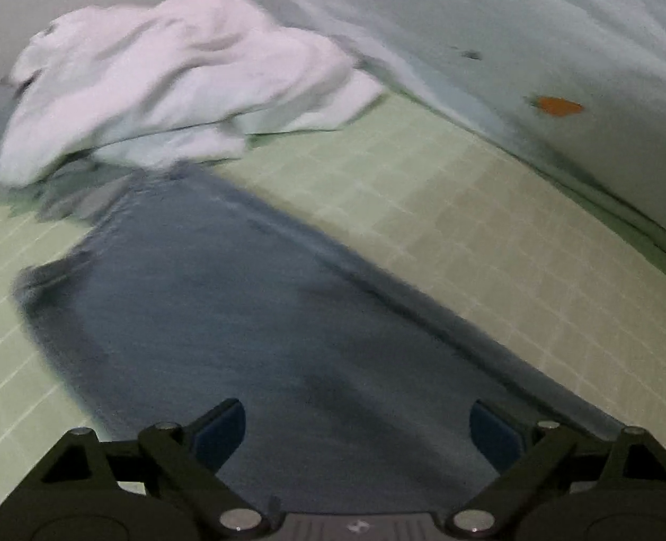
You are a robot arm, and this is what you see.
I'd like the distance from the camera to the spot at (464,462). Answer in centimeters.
21.7cm.
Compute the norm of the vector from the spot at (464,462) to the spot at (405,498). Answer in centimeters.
4.5cm.
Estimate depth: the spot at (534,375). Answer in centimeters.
23.2cm.
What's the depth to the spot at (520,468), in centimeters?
6.9cm.
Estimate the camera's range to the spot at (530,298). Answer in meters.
0.303m.
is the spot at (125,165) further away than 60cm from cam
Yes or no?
No.
